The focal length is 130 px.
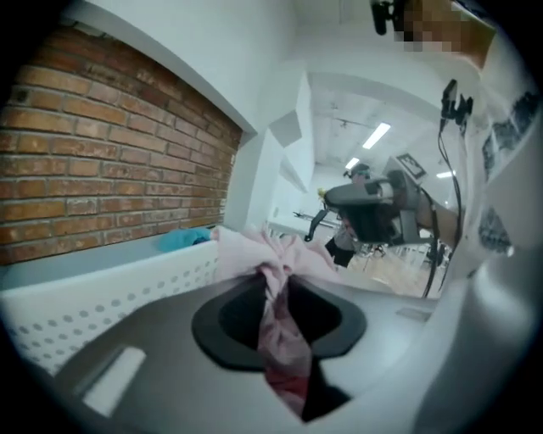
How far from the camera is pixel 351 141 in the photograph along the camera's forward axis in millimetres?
3220

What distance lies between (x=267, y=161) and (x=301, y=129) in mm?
428

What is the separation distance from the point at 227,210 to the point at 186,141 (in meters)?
0.526

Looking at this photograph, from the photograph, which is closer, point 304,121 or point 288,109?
point 288,109

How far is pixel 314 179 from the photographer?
486.7cm

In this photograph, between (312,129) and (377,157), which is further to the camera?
(377,157)

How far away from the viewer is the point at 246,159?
0.833 m

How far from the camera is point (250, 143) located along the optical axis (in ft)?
2.674

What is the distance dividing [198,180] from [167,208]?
0.224 m

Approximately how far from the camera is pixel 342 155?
4360 mm

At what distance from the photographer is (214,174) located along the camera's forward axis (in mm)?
719

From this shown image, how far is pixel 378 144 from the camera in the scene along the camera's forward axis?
276.9cm

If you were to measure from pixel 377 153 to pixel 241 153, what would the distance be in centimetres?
462.8

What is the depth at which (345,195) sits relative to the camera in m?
0.174

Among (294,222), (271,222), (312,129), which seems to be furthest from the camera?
(312,129)

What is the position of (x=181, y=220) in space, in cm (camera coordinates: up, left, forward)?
(-4.8, 47.2, 58.5)

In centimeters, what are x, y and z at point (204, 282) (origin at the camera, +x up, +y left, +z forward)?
(-9.9, 9.5, 15.1)

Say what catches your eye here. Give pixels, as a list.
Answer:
- basket wall [111, 292]
